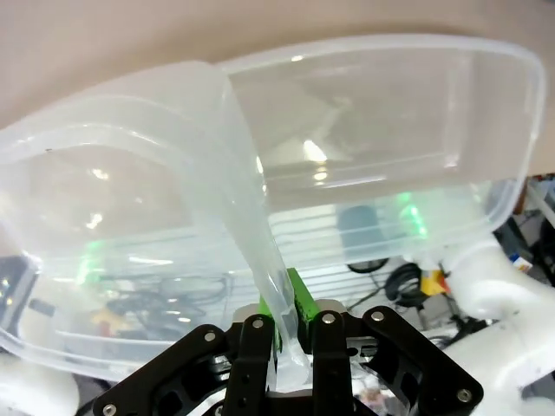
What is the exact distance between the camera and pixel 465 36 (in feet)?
0.825

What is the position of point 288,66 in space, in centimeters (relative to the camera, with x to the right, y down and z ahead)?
(1.0, -14.2, 28.0)

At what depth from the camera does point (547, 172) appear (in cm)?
36.5

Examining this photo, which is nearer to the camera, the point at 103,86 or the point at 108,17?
the point at 108,17

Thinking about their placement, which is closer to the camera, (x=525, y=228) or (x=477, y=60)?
(x=477, y=60)

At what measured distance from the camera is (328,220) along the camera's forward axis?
39.9 cm

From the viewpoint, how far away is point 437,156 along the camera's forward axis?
0.349 metres

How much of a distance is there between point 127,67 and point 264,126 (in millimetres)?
156

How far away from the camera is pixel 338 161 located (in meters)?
0.352

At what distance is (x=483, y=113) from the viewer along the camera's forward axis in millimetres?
309

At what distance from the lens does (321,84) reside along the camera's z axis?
0.959 feet

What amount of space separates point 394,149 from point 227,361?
0.314 metres

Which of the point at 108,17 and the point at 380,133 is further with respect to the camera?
the point at 380,133

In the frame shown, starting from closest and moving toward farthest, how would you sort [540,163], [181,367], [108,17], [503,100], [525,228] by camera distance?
1. [181,367]
2. [108,17]
3. [503,100]
4. [540,163]
5. [525,228]

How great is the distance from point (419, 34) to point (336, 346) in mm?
300

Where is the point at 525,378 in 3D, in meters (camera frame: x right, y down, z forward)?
(0.322, 0.213, 0.275)

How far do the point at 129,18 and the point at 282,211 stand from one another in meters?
0.284

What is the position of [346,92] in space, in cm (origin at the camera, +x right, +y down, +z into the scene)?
(7.0, -12.4, 29.8)

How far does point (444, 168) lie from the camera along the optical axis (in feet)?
1.182

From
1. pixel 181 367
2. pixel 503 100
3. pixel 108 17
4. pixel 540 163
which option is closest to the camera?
pixel 181 367

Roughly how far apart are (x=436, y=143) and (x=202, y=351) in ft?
1.144

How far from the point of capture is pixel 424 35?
0.823 feet
